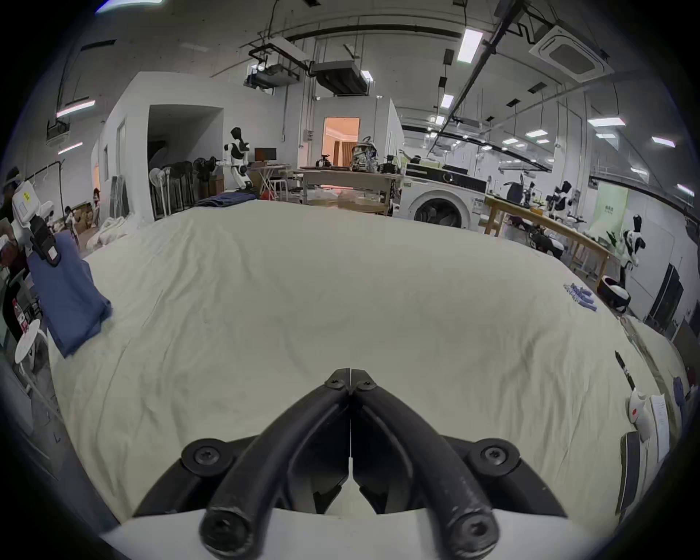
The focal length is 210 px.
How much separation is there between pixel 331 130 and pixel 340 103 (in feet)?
3.13

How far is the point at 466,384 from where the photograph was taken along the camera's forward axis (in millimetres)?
216

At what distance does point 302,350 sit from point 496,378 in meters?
0.27

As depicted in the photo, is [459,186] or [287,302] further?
[459,186]

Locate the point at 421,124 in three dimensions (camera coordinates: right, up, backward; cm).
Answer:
(271.6, 590.3, -610.9)

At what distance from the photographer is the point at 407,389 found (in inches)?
8.43

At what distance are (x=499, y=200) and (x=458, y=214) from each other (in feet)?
1.18

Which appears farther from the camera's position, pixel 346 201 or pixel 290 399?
pixel 346 201

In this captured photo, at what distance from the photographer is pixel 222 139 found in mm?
3501

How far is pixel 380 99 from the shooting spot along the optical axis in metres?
4.54

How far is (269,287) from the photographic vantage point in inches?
14.15

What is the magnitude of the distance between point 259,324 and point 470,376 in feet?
1.00

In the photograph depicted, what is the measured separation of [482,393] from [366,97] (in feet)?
23.28

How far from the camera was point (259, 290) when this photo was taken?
348mm

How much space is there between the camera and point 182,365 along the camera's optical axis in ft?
0.64

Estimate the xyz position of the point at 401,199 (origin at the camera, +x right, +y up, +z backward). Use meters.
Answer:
(0.368, 0.568, -1.367)

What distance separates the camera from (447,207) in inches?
51.94

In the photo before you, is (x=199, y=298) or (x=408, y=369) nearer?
(x=408, y=369)

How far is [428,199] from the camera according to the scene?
4.292 ft

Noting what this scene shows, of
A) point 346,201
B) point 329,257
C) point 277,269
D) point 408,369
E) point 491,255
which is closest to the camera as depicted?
point 408,369

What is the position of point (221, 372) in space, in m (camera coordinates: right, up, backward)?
(-0.156, -0.112, -0.204)

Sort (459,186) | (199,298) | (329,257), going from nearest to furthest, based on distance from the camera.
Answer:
1. (199,298)
2. (329,257)
3. (459,186)

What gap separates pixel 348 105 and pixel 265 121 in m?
2.50
